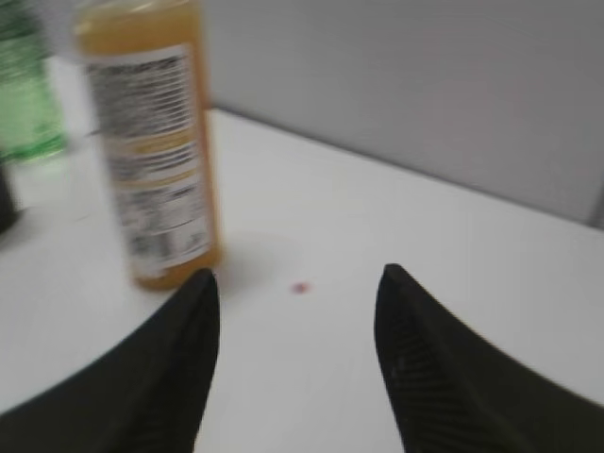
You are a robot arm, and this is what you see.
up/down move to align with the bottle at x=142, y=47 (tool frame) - 5.5 centimetres up
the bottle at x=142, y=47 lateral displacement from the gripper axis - 5.9 centimetres to the left
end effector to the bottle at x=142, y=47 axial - 9.4 centimetres
